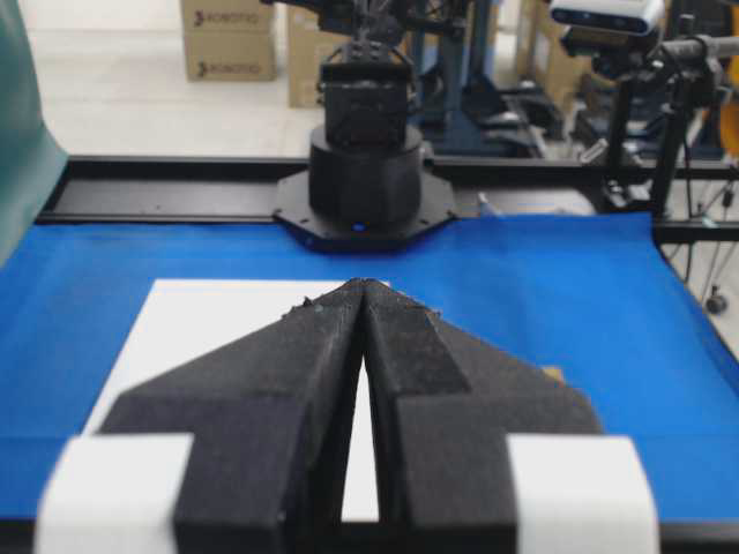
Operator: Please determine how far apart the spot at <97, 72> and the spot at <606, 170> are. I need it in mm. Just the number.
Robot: 3219
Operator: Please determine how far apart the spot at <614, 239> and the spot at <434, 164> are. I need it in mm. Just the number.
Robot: 232
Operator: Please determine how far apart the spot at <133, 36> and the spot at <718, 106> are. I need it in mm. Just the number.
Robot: 3780
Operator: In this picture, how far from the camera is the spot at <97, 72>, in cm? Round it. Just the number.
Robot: 359
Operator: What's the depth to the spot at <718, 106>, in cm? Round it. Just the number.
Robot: 80
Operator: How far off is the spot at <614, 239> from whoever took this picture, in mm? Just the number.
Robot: 756
